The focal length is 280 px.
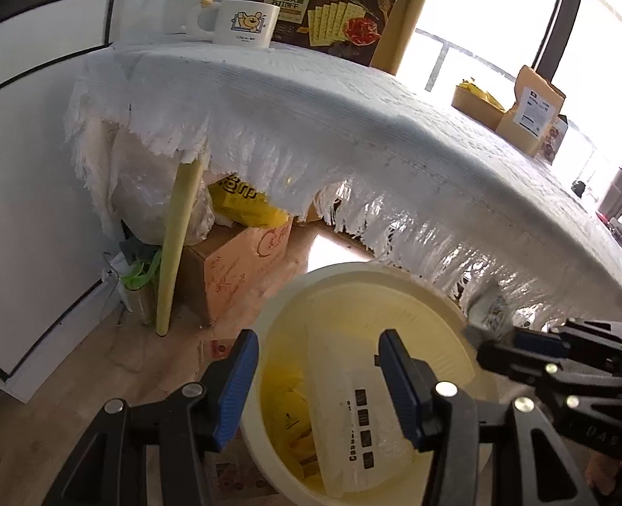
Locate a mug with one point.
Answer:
[242, 23]

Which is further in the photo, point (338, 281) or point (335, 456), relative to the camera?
point (338, 281)

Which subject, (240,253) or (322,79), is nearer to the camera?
(322,79)

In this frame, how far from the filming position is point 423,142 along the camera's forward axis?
180mm

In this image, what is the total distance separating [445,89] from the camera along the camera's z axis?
1836mm

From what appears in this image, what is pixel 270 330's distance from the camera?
0.626ft

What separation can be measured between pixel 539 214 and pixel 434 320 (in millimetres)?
152

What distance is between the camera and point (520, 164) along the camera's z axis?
28.4 cm

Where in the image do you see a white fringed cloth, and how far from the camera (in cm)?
(366,127), 19.0 cm

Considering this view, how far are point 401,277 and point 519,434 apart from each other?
21.8 centimetres

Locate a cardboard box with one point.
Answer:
(240, 263)

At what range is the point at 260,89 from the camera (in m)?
0.205

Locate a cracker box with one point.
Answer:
(335,14)

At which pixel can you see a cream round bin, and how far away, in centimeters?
(366, 272), 25.6 centimeters

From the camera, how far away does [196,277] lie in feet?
2.103

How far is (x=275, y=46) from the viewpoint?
422mm

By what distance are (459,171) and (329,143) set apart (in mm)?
102

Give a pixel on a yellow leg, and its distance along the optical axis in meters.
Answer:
[176,249], 0.522 meters

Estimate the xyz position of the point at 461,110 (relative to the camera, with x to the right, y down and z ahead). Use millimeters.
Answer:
(348, -337, 520)

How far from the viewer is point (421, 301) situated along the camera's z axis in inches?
10.41

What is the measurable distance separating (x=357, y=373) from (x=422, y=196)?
0.544 ft

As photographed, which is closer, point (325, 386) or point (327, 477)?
point (327, 477)

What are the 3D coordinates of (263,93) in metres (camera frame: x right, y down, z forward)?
(-0.041, -0.135, 0.206)
